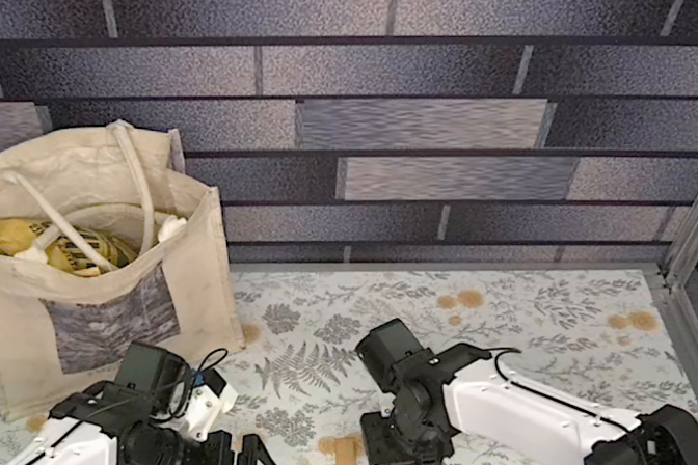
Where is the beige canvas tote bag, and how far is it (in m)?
(78, 252), 0.915 m
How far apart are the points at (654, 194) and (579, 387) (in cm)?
34.4
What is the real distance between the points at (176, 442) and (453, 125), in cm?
62.5
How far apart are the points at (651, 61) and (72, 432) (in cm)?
88.7
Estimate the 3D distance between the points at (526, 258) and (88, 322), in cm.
75.5
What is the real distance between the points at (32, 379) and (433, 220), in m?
0.660
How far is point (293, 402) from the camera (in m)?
1.073
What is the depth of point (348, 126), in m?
1.079
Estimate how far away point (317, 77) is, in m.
1.017
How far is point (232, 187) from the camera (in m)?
1.157
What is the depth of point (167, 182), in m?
0.940
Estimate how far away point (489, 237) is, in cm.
124.4
